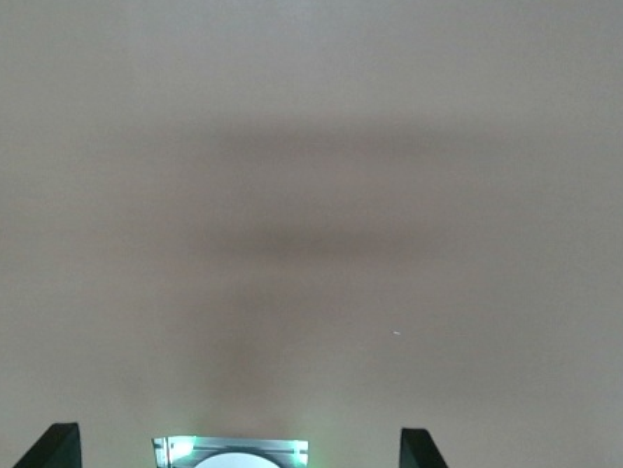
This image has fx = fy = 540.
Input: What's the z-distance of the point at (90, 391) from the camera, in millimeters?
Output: Roughly 646 mm from the viewpoint.
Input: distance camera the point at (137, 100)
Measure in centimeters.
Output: Estimated at 51.7 cm.
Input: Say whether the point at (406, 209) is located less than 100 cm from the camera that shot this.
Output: yes
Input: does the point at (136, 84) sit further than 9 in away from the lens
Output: yes
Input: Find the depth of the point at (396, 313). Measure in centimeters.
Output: Around 60.7 cm.
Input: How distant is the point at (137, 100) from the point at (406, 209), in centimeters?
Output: Best guess: 28.9 cm.
